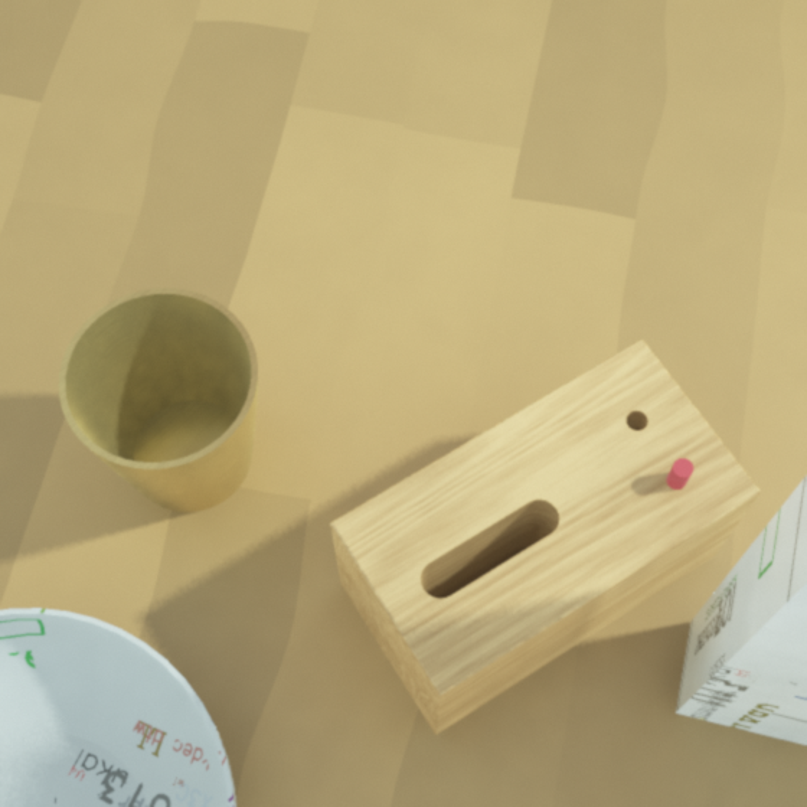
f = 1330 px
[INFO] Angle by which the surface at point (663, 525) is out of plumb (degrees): 90°
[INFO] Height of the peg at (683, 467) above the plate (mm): 10 mm
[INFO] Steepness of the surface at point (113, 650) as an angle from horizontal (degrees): 68°
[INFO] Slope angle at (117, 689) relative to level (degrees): 41°
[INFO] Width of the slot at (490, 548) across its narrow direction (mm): 11 mm
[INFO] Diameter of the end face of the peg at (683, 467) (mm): 6 mm
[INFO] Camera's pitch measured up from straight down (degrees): 23°
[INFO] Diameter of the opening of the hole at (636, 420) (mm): 6 mm
